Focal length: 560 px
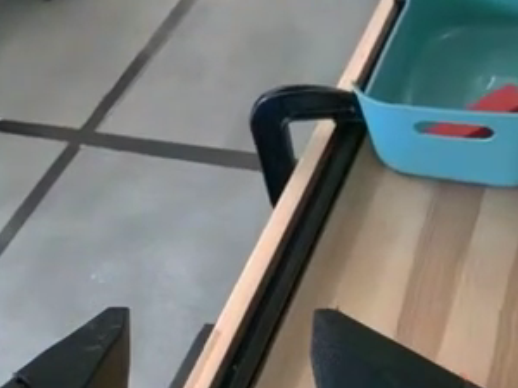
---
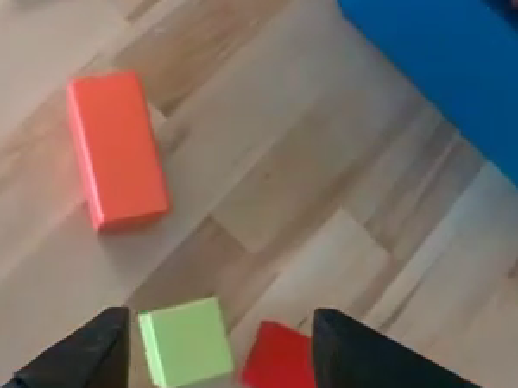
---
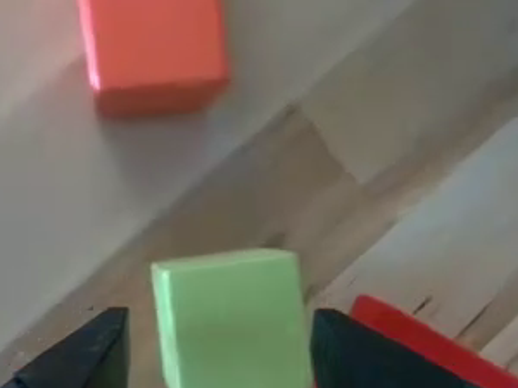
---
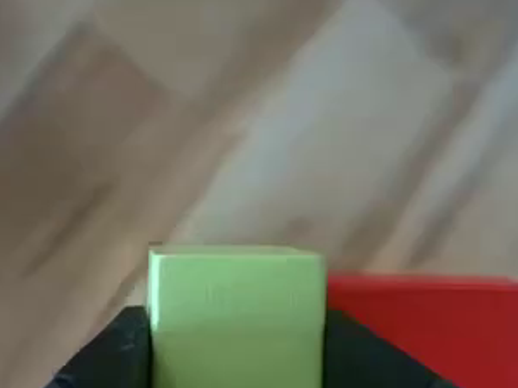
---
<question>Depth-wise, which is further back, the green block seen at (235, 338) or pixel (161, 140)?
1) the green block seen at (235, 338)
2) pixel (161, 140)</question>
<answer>2) pixel (161, 140)</answer>
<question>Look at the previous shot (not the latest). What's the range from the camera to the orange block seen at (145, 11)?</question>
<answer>0.1 meters</answer>
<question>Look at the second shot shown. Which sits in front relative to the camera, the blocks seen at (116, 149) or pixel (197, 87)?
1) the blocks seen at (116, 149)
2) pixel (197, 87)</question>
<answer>1) the blocks seen at (116, 149)</answer>
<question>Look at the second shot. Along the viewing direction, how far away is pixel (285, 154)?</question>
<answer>0.3 meters</answer>
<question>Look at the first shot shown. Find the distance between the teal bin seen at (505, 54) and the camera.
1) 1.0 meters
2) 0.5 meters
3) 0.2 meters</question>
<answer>2) 0.5 meters</answer>
